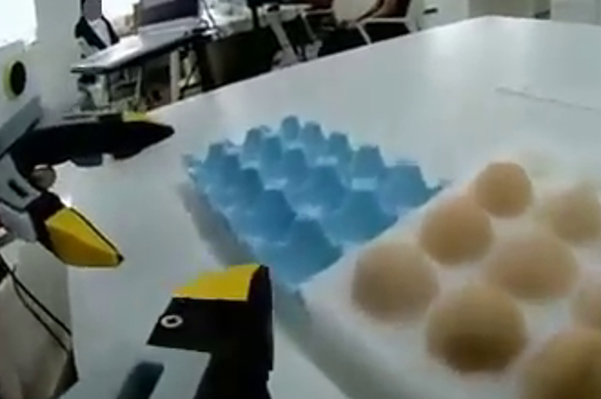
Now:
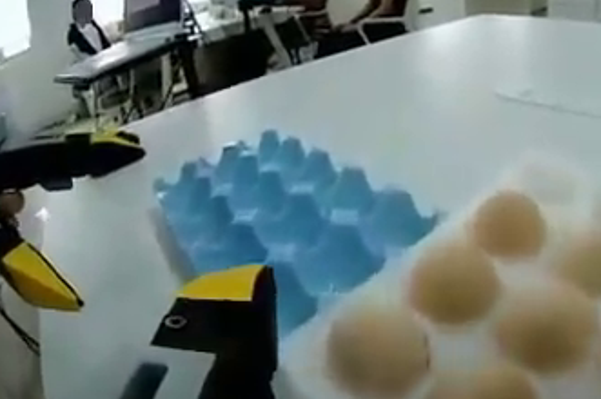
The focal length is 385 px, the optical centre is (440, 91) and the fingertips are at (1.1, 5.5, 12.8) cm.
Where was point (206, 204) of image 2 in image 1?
[236, 176]
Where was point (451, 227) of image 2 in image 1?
[453, 191]
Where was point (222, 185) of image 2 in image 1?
[250, 161]
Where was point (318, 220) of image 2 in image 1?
[340, 187]
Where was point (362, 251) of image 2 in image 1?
[378, 211]
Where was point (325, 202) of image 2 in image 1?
[346, 172]
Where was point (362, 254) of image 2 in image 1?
[378, 213]
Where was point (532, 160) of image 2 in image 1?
[527, 143]
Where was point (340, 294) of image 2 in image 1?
[360, 243]
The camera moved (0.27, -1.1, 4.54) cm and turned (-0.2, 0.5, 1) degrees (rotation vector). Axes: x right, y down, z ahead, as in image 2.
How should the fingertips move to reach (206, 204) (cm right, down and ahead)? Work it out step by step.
Same point in image 1: (236, 176)
Lens distortion: too large to triangulate
Depth by eye: about 24.4 cm
Right of the camera: about -17.8 cm
Down from the camera: about 8.6 cm
From the fingertips = (right, down, depth) - fingertips = (-17.8, 8.6, 24.4) - (1.1, 5.5, 12.8) = (-18.9, 3.1, 11.6) cm
Would the fingertips close on that exact spot? no
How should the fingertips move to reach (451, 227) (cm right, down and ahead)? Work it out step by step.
Same point in image 1: (453, 191)
Lens distortion: small
Without the rotation = (453, 191) rotated by (0.2, -0.5, -1) degrees = (451, 189)
Disparity in y = 189 - 227 = -38 px
Pixels from centre = 189 - 91 = 98 px
Depth = (focal length * move down - pixels from centre * move ahead) / disparity = (385 * (-1.1) - 98 * 4.54) / (-38) = (-423.5 - 444.92) / (-38) = -868.42 / (-38) = 22.9 cm
Right of the camera: about 0.7 cm
Down from the camera: about 8.5 cm
From the fingertips = (right, down, depth) - fingertips = (0.7, 8.5, 22.9) - (1.1, 5.5, 12.8) = (-0.4, 3.0, 10.1) cm
Would the fingertips close on that exact spot? no
